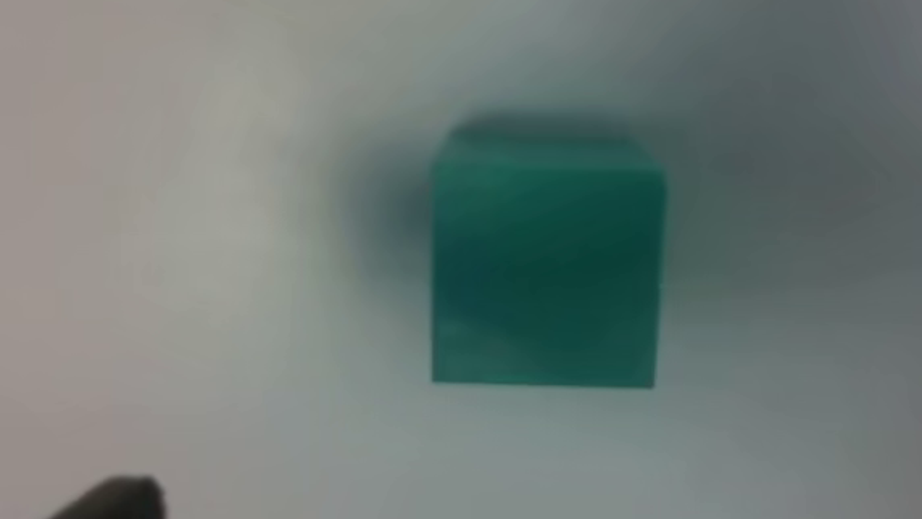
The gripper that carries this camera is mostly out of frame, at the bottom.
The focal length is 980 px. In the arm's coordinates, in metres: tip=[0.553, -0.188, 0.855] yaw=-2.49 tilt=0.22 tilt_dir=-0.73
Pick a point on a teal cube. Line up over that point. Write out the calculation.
Teal cube: pixel (547, 265)
Spot straight below the gripper: (535, 371)
Offset right in the image ≈ 0.002 m
Offset up in the image ≈ 0.020 m
Image right, in the arm's axes = (cos(yaw), sin(yaw)) = (cos(-2.49), sin(-2.49)) = (-0.795, -0.606)
Image up, in the arm's axes = (-sin(yaw), cos(yaw)) = (0.606, -0.795)
Move = offset right × image right + offset up × image up = 0.002 × (-0.795, -0.606) + 0.020 × (0.606, -0.795) = (0.011, -0.017) m
Target = tip + move = (0.553, -0.188) + (0.011, -0.017) = (0.564, -0.205) m
Distance to move = √(0.011² + (-0.017)²) = 0.02025 m
Lined up before the move (within 0.02 m)? 0.02025 ≥ 0.02, so no
